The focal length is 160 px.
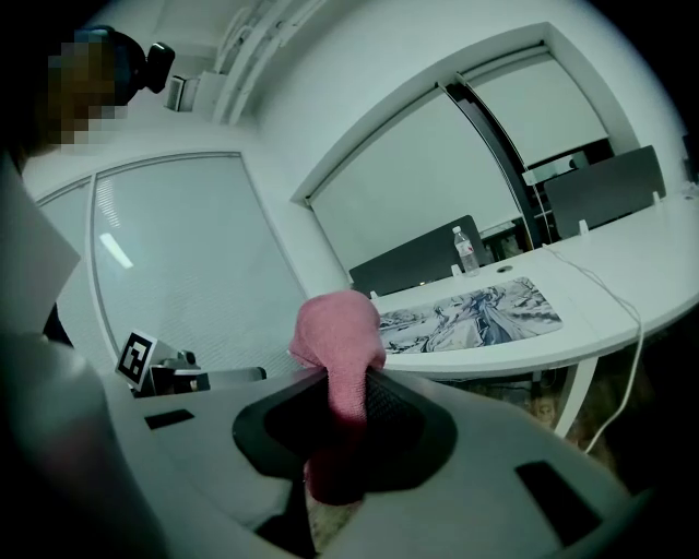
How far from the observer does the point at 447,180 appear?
750mm

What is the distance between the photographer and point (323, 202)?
129.9 cm

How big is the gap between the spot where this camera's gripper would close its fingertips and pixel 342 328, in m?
0.02

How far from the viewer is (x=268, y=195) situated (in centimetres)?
117.7

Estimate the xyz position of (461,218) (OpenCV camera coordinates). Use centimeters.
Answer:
(51.1, -28.8, 63.6)

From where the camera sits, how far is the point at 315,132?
3.047ft

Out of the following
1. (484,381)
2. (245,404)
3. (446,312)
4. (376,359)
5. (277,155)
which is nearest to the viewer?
(245,404)

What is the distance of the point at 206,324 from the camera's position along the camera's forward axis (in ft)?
2.37

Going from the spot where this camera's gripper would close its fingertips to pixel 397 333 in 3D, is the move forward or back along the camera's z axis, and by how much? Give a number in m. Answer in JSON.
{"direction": "forward", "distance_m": 0.443}

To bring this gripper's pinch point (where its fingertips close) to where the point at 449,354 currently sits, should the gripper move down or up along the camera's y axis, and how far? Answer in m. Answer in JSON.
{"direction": "down", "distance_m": 0.115}

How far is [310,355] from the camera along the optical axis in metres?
0.12

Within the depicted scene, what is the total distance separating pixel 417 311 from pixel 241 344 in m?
0.94

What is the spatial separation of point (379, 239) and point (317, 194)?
0.69 metres

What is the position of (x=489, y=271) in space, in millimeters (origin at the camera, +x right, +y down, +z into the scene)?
(610, -48, 585)

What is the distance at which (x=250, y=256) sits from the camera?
1.01 m

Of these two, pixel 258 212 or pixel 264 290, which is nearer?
pixel 264 290

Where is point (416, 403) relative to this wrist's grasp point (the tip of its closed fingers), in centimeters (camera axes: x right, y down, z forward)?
(3.4, -0.5, -5.2)

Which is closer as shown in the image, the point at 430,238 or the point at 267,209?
the point at 430,238

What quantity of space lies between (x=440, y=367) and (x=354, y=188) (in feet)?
3.86

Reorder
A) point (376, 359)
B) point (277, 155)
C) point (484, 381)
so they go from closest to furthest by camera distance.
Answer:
point (376, 359) < point (484, 381) < point (277, 155)

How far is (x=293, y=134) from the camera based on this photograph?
40.78 inches

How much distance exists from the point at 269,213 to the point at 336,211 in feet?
1.74

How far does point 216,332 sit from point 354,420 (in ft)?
3.30

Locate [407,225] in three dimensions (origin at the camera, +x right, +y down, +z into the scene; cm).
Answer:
(37.7, -36.2, 98.4)

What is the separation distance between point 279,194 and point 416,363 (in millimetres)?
1503

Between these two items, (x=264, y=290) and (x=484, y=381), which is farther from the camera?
(x=264, y=290)

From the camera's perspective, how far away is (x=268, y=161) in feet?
4.12
